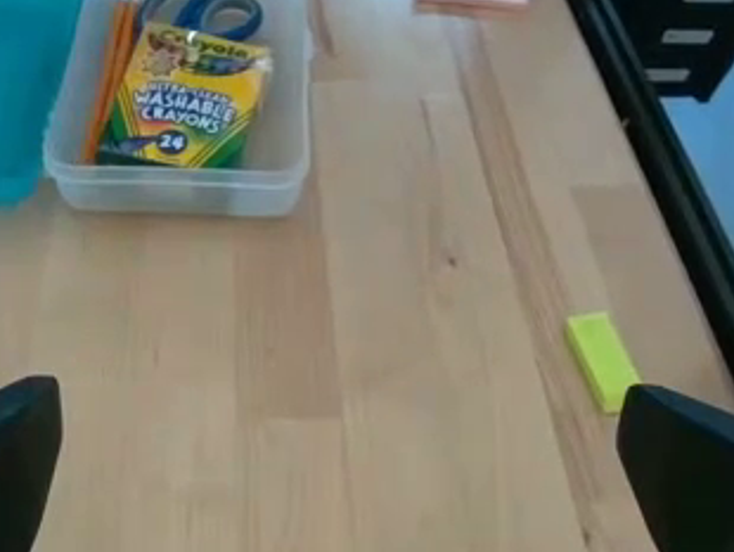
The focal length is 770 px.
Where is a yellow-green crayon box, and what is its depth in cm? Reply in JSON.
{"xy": [195, 81], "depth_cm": 40.8}
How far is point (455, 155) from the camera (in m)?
0.439
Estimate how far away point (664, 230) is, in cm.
41.4
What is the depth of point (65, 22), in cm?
48.4
